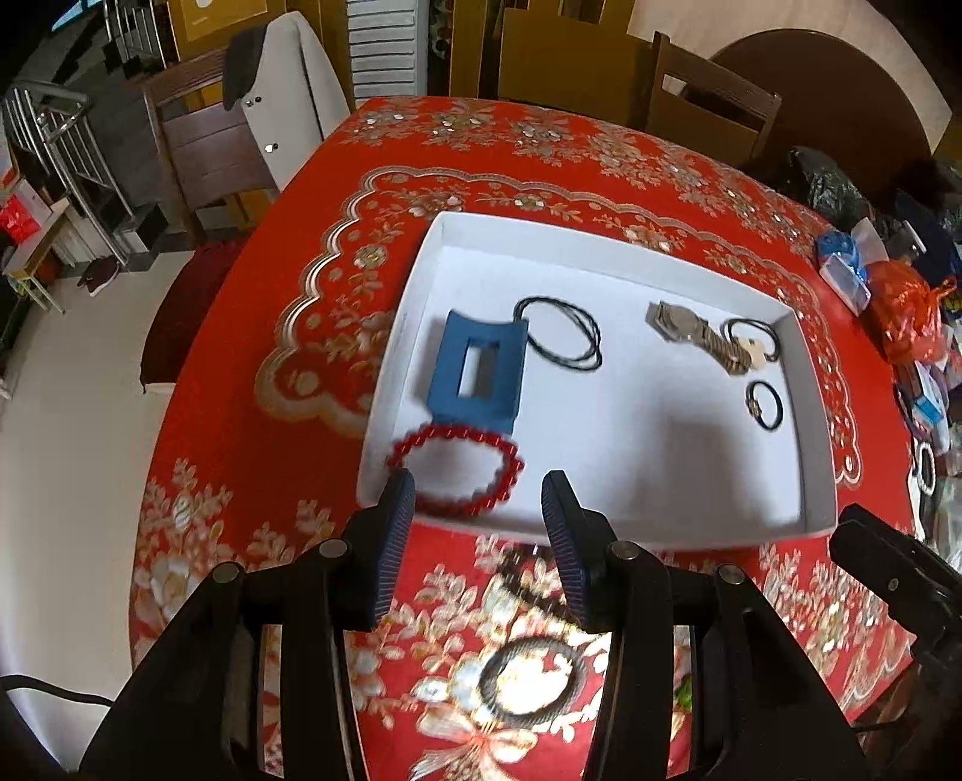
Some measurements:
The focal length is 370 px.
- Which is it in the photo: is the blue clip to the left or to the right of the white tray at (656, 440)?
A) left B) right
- A
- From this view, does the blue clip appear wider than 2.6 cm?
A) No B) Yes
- B
